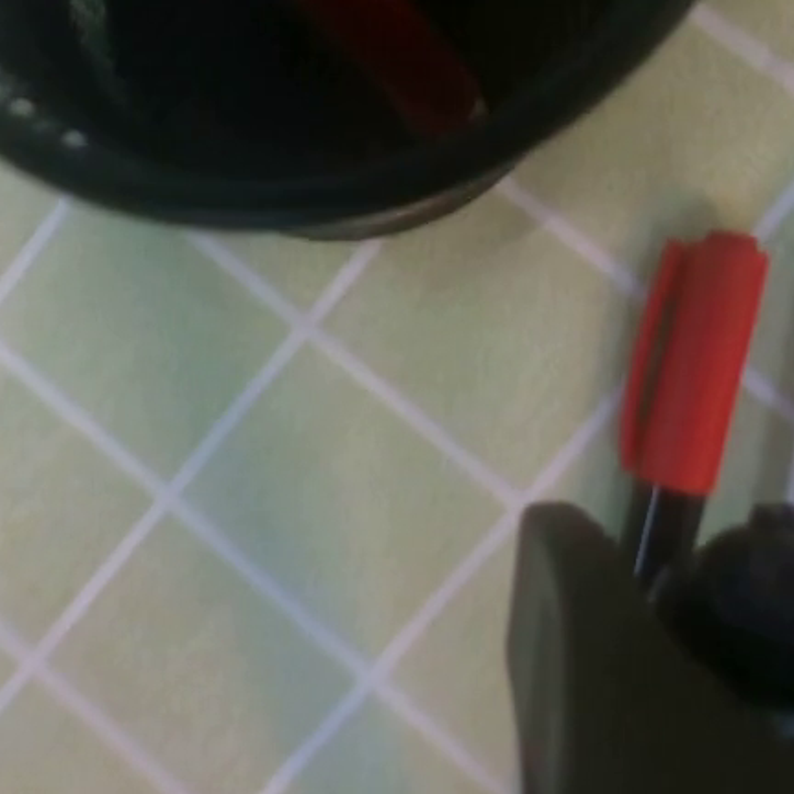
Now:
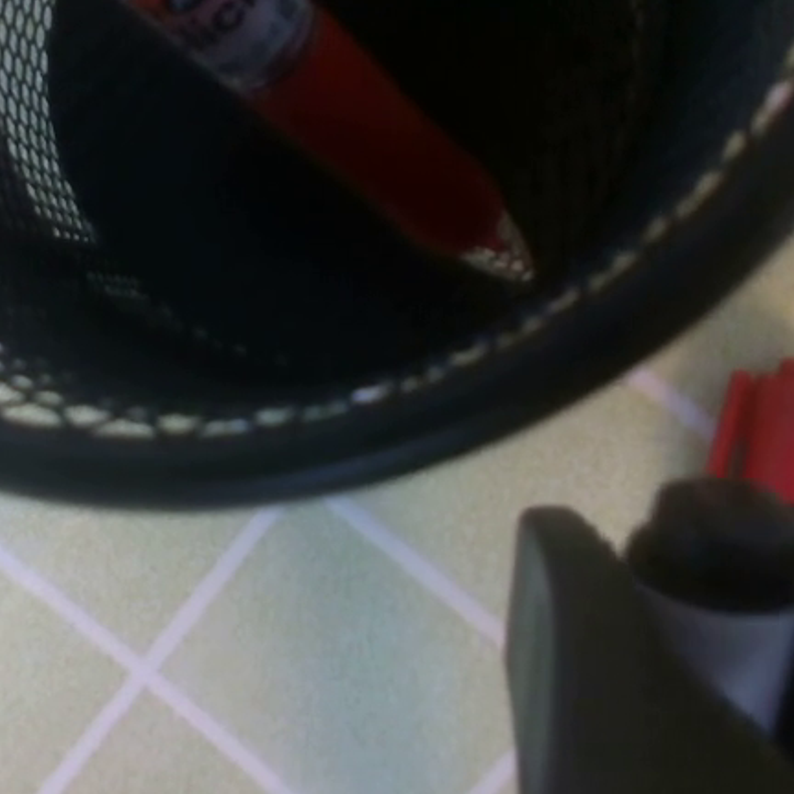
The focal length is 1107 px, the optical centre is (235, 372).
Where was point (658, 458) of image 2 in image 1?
[599, 315]
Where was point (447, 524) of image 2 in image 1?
[417, 371]
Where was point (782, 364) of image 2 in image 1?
[709, 235]
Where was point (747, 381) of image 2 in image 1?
[679, 249]
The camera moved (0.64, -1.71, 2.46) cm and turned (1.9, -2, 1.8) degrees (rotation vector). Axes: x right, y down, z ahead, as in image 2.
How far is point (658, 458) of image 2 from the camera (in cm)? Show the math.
Match in image 1: (599, 315)
Lens distortion: small
Without the rotation = (599, 315) rotated by (-1.9, 2, -1.8) degrees = (640, 339)
Disparity in y = 339 - 458 = -119 px
Pixels from centre = 339 - 372 = -33 px
Depth = (focal length * move down - pixels from centre * move ahead) / disparity = (1107 * (-1.71) - (-33) * 2.46) / (-119) = (-1892.97 - (-81.18)) / (-119) = -1811.79 / (-119) = 15.2 cm
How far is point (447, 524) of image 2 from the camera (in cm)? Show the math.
Match in image 1: (417, 371)
Lens distortion: small
Without the rotation = (417, 371) rotated by (-1.9, 2, -1.8) degrees = (457, 401)
Disparity in y = 401 - 524 = -123 px
Pixels from centre = 401 - 372 = 29 px
Depth = (focal length * move down - pixels from centre * move ahead) / disparity = (1107 * (-1.71) - 29 * 2.46) / (-123) = (-1892.97 - 71.34) / (-123) = -1964.31 / (-123) = 16.0 cm
